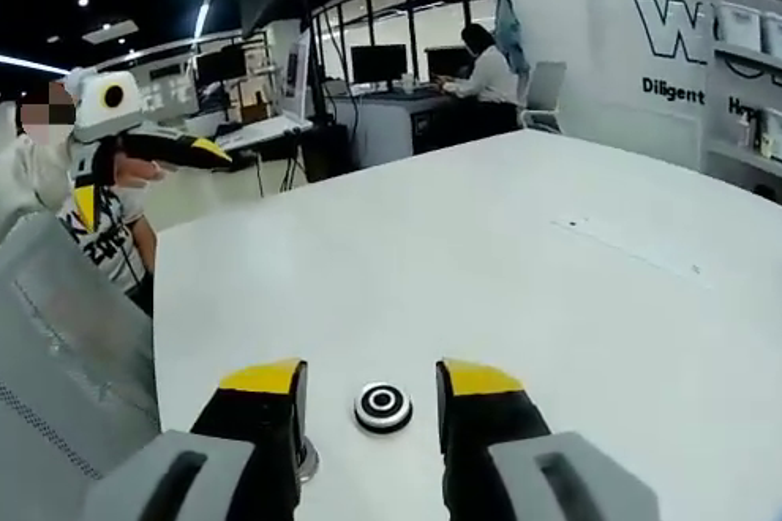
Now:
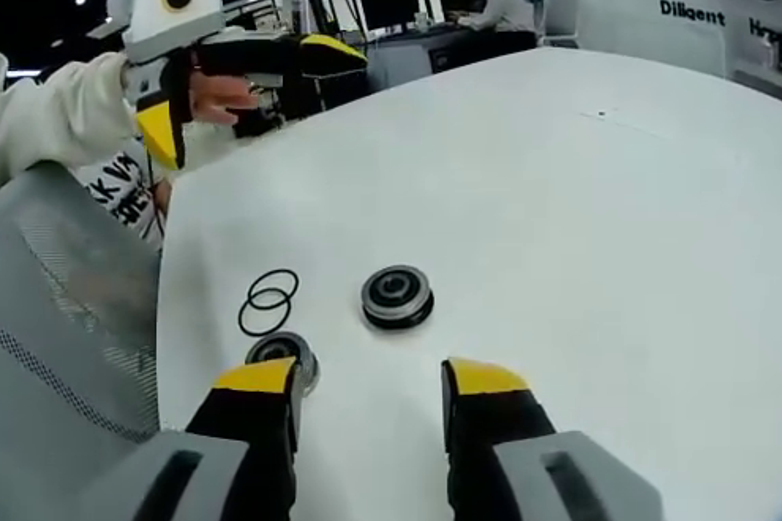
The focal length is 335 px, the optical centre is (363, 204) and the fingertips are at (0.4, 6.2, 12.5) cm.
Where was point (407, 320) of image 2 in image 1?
[393, 427]
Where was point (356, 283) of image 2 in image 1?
[348, 390]
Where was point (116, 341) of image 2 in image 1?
[108, 395]
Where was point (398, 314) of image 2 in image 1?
[387, 424]
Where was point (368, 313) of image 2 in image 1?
[360, 419]
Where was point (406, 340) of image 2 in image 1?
[393, 442]
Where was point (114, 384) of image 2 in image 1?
[109, 440]
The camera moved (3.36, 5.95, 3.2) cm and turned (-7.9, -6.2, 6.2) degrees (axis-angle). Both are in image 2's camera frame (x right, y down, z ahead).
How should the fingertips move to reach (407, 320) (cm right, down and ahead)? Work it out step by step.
Match in image 1: (393, 427)
Lens distortion: too large to triangulate
Depth ≈ 18.0 cm
Right of the camera ≈ 2.5 cm
Down from the camera ≈ 6.6 cm
From the fingertips = (right, down, depth) − fingertips = (2.5, 6.6, 18.0) − (0.4, 6.2, 12.5) = (2.1, 0.4, 5.5) cm
Between the fingers? no
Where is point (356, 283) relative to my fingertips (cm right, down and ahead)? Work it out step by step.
Match in image 1: (348, 390)
Lens distortion: too large to triangulate
Depth ≈ 23.3 cm
Right of the camera = (x − centre x) × depth / focal length = (356 − 363) × 23.3 / 335 = -0.5 cm
Down from the camera = (y − centre y) × depth / focal length = (283 − 204) × 23.3 / 335 = 5.5 cm
From the fingertips = (right, down, depth) − fingertips = (-0.5, 5.5, 23.3) − (0.4, 6.2, 12.5) = (-0.9, -0.7, 10.8) cm
Between the fingers? no
